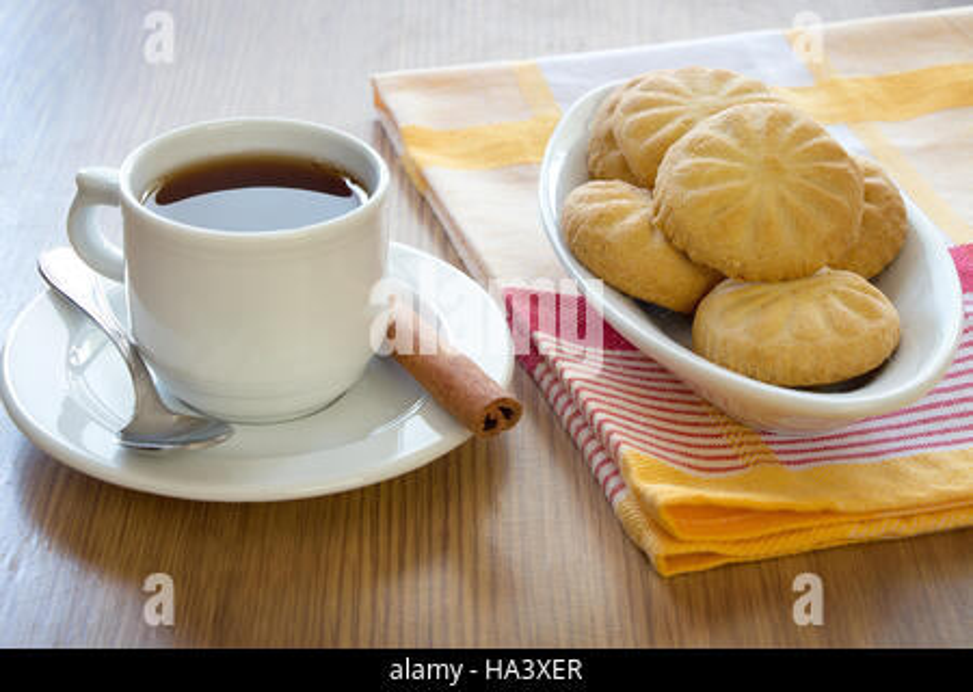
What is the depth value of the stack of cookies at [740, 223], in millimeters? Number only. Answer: 534
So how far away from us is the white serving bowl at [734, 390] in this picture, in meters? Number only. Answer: 0.510
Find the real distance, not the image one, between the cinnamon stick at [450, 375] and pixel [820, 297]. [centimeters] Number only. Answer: 11.7
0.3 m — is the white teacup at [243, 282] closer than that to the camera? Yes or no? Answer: No.
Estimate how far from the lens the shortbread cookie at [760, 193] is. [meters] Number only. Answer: 0.537
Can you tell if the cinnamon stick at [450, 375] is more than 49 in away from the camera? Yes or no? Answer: No.
